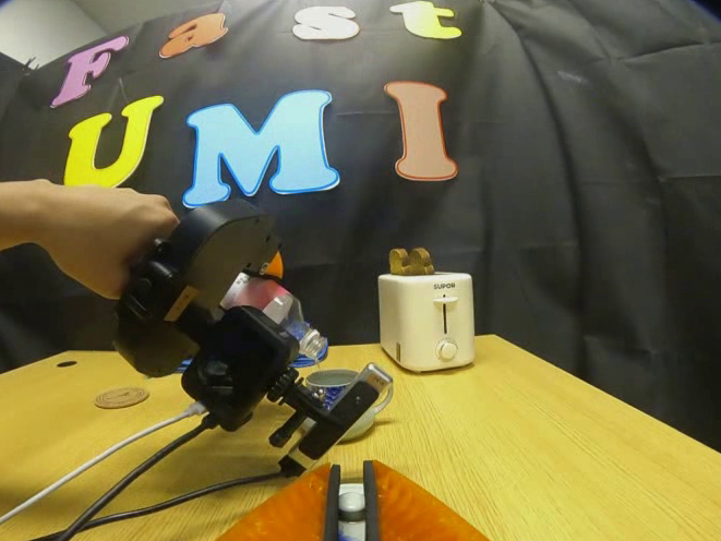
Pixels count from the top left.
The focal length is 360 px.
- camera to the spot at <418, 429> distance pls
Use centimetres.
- 32.0 centimetres.
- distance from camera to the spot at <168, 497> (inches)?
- 7.1 inches.
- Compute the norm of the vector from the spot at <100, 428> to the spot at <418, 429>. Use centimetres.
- 38.5 centimetres.
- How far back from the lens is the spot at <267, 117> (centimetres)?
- 73.0 centimetres.
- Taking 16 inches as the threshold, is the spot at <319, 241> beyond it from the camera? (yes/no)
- Yes.
